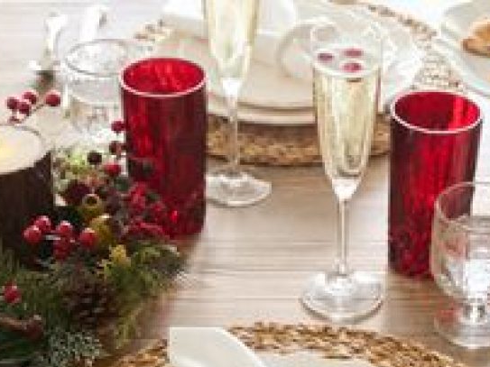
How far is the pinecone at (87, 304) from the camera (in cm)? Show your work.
Opposite edges: (87, 274), (87, 328)
Real size ≈ 4.5 cm
Apparent size = 328 − 274 = 54 px
Focal length ≈ 2110 px
Depth = focal length × real size ÷ apparent size = 2110 × 4.5 ÷ 54 = 175.8 cm
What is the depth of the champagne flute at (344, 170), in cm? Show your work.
Opposite edges: (352, 22), (341, 323)
Real size ≈ 25.4 cm
Apparent size = √((352 − 341)² + (323 − 22)²) = 301 px
Depth = focal length × real size ÷ apparent size = 2110 × 25.4 ÷ 301 = 178.1 cm
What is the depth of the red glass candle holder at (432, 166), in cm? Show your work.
Opposite edges: (432, 89), (427, 276)
Real size ≈ 16.4 cm
Apparent size = √((432 − 427)² + (276 − 89)²) = 187 px
Depth = focal length × real size ÷ apparent size = 2110 × 16.4 ÷ 187 = 185.0 cm
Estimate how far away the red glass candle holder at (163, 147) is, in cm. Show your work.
Opposite edges: (173, 57), (173, 238)
Real size ≈ 16.1 cm
Apparent size = 238 − 57 = 181 px
Depth = focal length × real size ÷ apparent size = 2110 × 16.1 ÷ 181 = 187.7 cm
